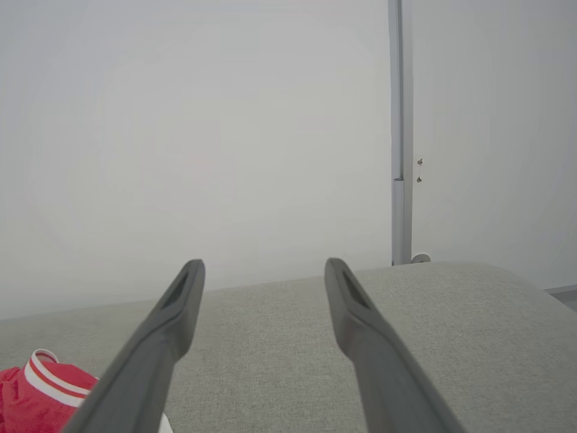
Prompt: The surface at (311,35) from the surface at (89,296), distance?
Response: about 27.7 inches

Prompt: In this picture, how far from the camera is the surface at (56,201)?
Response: about 21.8 inches

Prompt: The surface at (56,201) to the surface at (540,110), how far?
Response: about 40.9 inches

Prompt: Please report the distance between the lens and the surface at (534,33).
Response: about 24.8 inches

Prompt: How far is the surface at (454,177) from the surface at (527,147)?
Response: about 6.9 inches

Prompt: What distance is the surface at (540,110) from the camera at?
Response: about 26.9 inches

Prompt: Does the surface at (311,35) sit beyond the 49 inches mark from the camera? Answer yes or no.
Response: no

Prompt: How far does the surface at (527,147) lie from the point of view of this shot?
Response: about 27.7 inches

